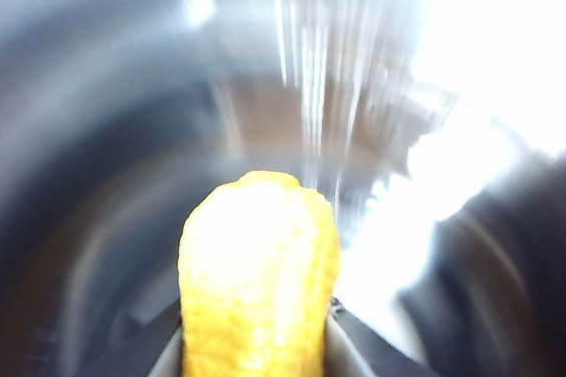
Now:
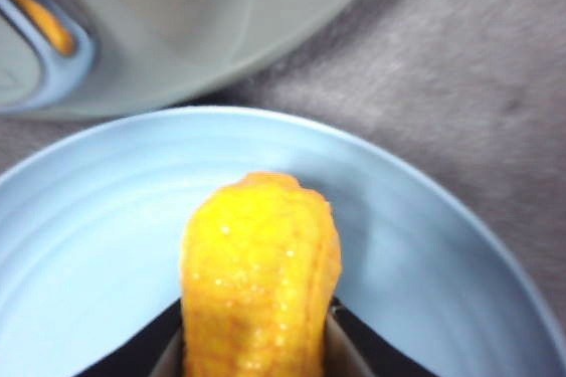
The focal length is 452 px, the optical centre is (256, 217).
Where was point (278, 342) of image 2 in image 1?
moved
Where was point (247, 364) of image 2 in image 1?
moved
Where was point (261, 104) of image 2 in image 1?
out of view
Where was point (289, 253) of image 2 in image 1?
moved
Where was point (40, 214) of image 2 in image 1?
out of view
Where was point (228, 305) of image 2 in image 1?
moved
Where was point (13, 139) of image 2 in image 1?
out of view
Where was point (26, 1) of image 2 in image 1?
out of view
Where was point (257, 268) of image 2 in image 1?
moved
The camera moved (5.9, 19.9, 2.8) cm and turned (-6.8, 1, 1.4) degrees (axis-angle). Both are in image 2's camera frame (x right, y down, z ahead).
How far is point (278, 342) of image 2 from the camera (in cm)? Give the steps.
In image 1: it moved, so can't triangulate
Estimated depth: about 9.7 cm
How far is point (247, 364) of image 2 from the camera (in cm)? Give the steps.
In image 1: it moved, so can't triangulate
Estimated depth: about 9.6 cm
